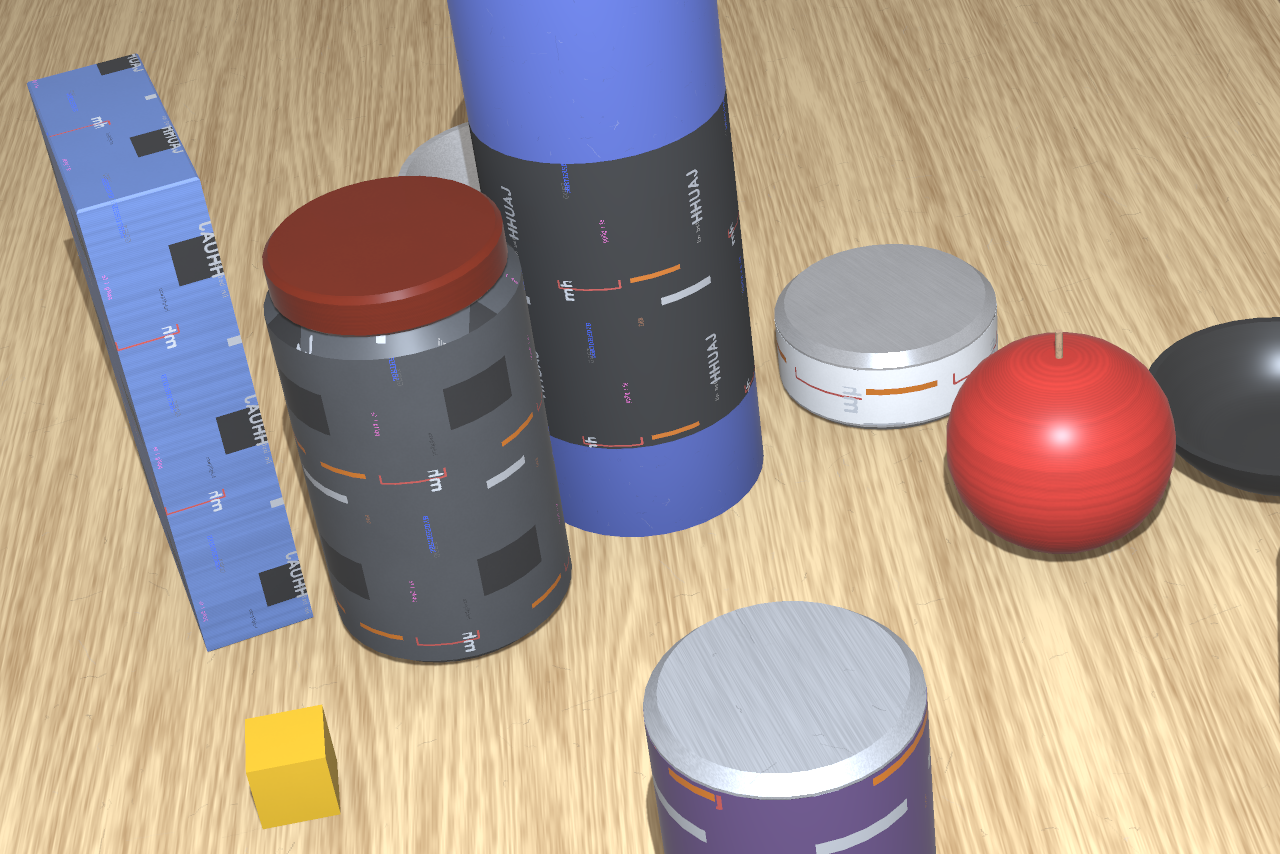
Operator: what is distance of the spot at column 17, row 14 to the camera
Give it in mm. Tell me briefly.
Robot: It's 1270 mm away.
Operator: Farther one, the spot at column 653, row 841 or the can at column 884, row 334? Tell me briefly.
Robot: Farther: the can at column 884, row 334
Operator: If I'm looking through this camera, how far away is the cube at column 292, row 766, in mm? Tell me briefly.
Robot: 711 mm, roughly.
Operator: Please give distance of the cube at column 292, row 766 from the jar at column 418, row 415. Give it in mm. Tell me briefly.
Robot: It's about 117 mm.
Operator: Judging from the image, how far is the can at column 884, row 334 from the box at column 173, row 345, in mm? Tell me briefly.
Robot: I'd say 269 mm.
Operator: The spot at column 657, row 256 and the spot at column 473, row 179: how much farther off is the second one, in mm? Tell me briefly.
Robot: 177 mm farther.
